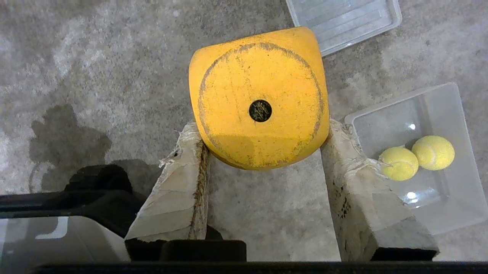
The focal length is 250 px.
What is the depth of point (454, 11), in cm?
45.3
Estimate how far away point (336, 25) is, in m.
0.47
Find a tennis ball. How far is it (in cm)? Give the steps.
Location: (432, 149)
Opposite edges: (426, 136), (443, 168)
Apparent size = √((443 - 426)² + (168 - 136)²) = 36 px
Physical size ≈ 6.6 cm
Depth = focal length · physical size / apparent size = 250 · 6.6 / 36 = 45.8 cm
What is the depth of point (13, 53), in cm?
52.1
